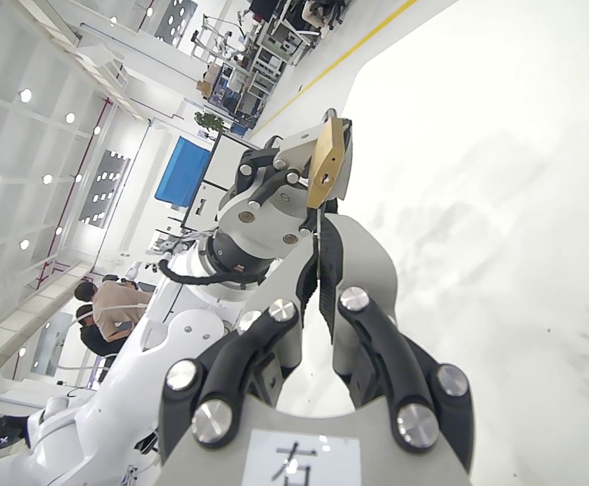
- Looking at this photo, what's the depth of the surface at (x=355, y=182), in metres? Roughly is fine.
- 0.4 metres
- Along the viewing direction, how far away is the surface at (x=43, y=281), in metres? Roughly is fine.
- 5.4 metres
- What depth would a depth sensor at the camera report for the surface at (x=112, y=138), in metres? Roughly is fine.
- 5.6 metres
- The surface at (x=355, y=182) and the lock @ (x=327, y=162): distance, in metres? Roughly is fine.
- 0.3 metres
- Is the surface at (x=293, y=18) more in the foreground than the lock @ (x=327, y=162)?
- No
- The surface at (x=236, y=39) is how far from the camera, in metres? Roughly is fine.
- 5.3 metres
